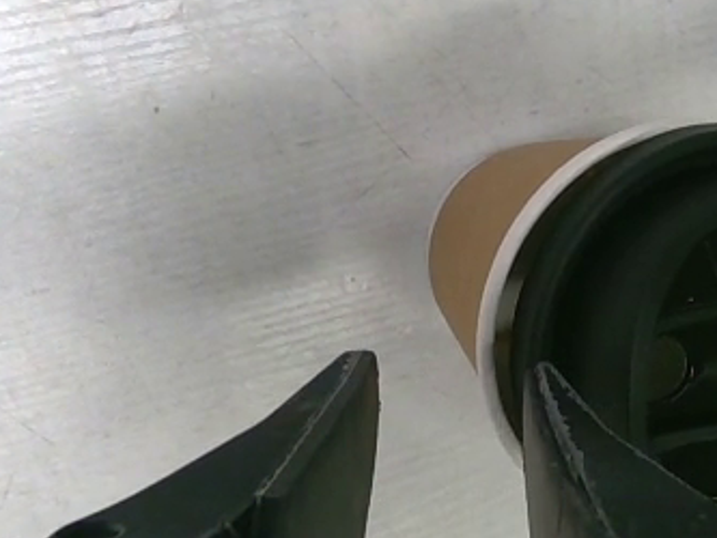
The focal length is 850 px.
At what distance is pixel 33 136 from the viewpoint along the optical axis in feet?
0.751

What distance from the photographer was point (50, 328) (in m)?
0.240

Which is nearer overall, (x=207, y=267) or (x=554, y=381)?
(x=554, y=381)

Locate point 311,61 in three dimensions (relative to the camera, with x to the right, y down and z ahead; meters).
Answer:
(-0.012, -0.057, 0.238)

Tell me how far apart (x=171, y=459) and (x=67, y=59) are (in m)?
0.114

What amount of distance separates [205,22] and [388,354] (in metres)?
0.108

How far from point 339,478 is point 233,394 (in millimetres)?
144

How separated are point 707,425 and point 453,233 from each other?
0.093 meters

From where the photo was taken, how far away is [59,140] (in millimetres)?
230

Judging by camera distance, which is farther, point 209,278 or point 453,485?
point 453,485

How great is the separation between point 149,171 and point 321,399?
0.134 meters

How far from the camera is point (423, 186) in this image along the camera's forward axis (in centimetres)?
25.1

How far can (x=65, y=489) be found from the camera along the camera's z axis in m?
0.251

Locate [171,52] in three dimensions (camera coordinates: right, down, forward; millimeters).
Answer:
(-48, -57, 230)

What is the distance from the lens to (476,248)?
201 millimetres

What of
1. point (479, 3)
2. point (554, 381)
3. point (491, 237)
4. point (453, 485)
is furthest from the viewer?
point (453, 485)

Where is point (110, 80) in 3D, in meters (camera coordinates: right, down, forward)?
(-0.063, -0.049, 0.229)

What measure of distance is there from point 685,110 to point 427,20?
90 millimetres

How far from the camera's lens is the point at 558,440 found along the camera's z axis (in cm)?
10.0

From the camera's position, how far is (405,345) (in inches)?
10.29

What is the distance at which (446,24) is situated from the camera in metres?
0.242

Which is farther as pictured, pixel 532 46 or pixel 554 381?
pixel 532 46

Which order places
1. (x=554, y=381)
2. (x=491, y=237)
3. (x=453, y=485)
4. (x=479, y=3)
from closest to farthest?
(x=554, y=381)
(x=491, y=237)
(x=479, y=3)
(x=453, y=485)
